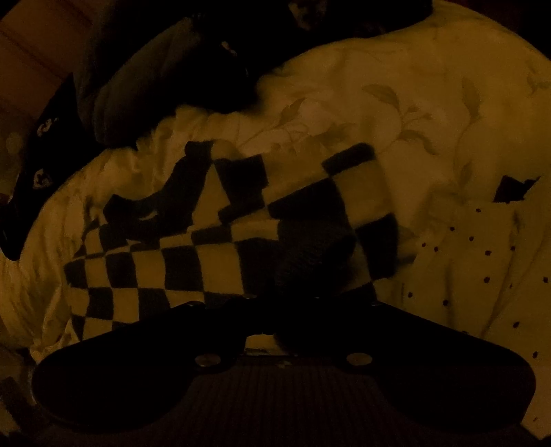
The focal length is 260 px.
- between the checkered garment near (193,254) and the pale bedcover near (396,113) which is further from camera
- The checkered garment.
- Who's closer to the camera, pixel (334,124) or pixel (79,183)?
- Pixel (334,124).
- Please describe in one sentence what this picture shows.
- A dimly lit view from above a gripper shows a checkered cloth item lying on a pale, faintly patterned fabric surface, with dark fabric items nearby.
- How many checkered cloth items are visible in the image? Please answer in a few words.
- One checkered item
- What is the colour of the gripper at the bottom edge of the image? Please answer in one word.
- Black
